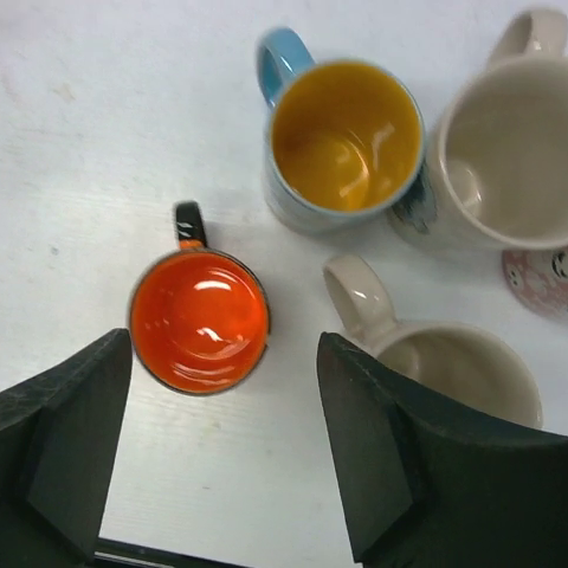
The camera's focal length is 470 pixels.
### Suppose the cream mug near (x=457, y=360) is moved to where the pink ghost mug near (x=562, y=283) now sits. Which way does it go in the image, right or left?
right

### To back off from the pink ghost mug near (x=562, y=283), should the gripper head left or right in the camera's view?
left

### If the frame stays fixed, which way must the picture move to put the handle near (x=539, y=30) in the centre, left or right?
left

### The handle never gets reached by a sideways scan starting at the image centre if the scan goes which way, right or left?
left

